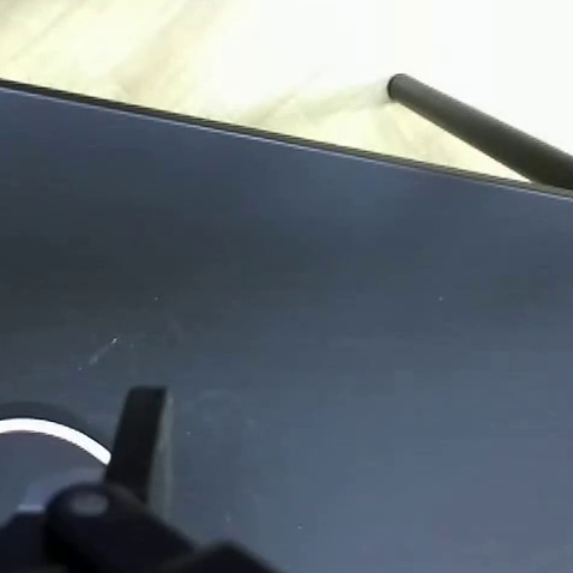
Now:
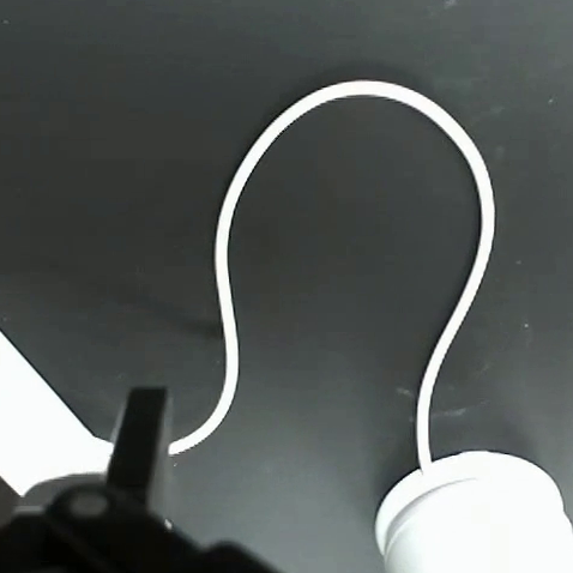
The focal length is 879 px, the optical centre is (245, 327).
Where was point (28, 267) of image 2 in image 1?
out of view
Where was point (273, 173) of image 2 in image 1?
out of view
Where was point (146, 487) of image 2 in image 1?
on the gripper
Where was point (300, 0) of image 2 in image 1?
out of view
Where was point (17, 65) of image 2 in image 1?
out of view
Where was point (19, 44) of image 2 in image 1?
out of view
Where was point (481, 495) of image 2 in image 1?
out of view
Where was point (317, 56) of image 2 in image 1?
out of view
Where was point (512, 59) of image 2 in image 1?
hidden
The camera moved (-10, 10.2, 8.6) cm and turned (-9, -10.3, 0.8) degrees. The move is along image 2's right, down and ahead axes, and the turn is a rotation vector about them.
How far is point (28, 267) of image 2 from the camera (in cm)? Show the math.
In image 1: out of view, so can't triangulate
Estimated depth ≈ 53.0 cm
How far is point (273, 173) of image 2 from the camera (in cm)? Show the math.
In image 1: out of view, so can't triangulate
Estimated depth ≈ 49.8 cm
